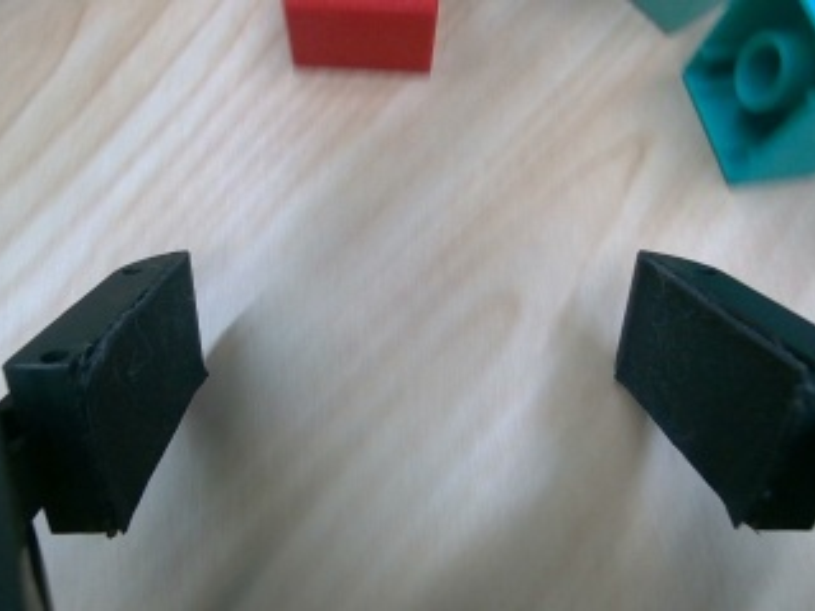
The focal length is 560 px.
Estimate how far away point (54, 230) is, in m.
0.112
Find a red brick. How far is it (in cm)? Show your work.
Location: (357, 34)
Endpoints: (291, 36), (434, 36)
Apparent size = 434 − 291 = 143 px
True size ≈ 3.0 cm
Distance = focal length × true size ÷ apparent size = 560 × 3.0 ÷ 143 = 11.7 cm
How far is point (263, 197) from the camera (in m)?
0.115
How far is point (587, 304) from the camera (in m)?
0.106
